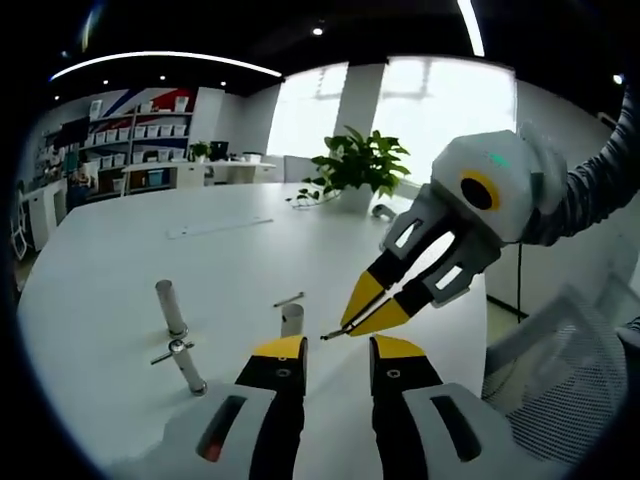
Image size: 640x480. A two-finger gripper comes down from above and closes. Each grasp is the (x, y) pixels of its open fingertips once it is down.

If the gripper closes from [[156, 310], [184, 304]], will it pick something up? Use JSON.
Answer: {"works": true}

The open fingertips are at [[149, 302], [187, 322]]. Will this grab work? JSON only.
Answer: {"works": true}

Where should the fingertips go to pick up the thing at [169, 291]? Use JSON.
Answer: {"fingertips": [[153, 313], [187, 303]]}

